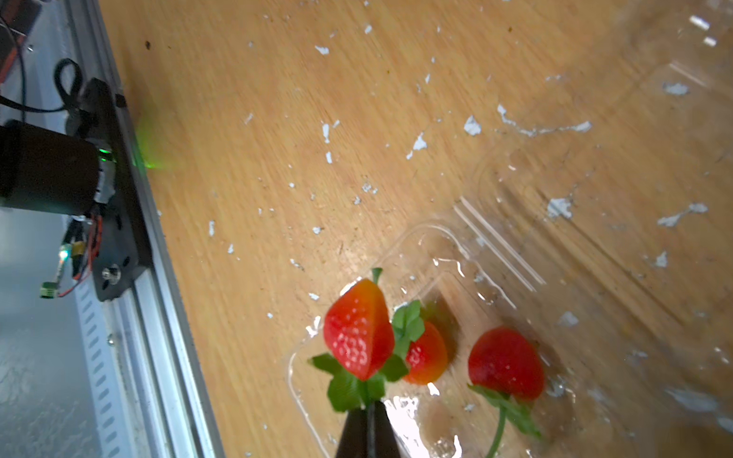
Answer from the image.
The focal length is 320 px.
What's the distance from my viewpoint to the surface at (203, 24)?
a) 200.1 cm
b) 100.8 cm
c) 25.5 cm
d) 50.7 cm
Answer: c
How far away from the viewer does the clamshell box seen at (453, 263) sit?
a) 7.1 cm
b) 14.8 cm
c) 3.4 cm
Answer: b
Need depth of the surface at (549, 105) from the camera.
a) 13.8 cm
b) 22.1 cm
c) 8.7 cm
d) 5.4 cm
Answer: a
